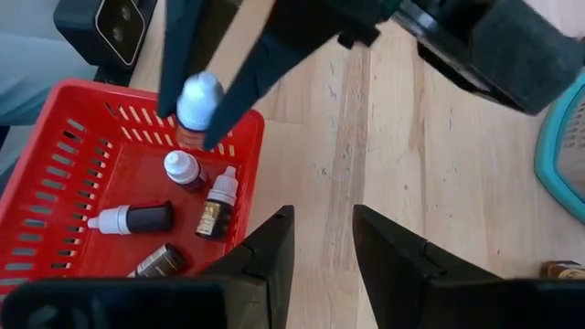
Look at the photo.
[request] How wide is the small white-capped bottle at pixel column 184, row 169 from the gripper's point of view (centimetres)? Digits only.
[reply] 1.8
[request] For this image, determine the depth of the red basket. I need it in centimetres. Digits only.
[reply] 18.1
